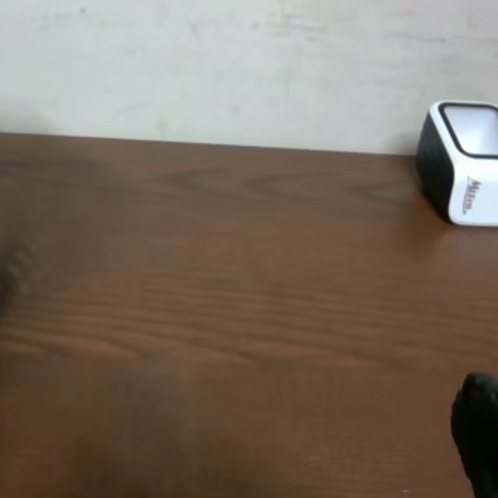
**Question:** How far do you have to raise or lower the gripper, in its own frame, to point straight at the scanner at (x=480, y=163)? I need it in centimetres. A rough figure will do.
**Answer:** 8 cm down

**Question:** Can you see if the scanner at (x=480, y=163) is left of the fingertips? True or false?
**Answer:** False

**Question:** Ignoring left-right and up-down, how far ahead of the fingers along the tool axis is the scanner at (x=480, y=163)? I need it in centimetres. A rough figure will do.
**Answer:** 36 cm

